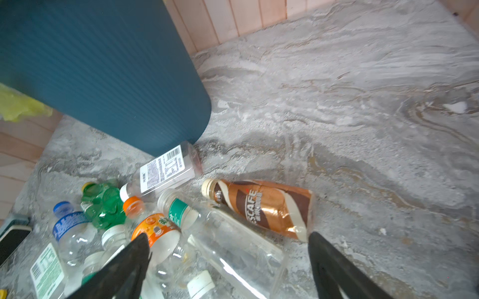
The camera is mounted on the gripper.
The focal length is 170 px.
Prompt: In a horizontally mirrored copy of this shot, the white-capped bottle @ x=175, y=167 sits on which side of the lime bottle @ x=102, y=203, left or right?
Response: left

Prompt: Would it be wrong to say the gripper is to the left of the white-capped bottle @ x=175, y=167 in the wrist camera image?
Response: yes

